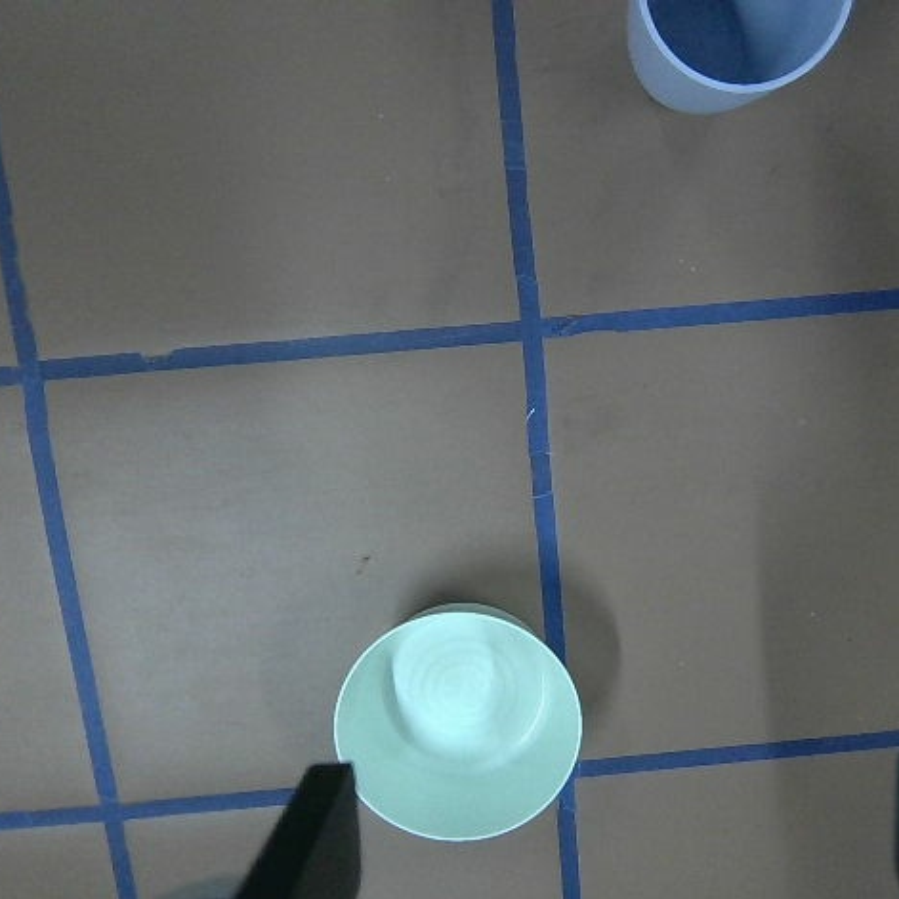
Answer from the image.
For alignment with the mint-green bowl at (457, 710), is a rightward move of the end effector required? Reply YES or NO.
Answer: NO
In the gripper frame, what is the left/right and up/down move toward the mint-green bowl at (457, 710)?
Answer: Left by 65 millimetres, then down by 110 millimetres
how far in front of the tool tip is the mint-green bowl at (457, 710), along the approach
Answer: About 300 millimetres
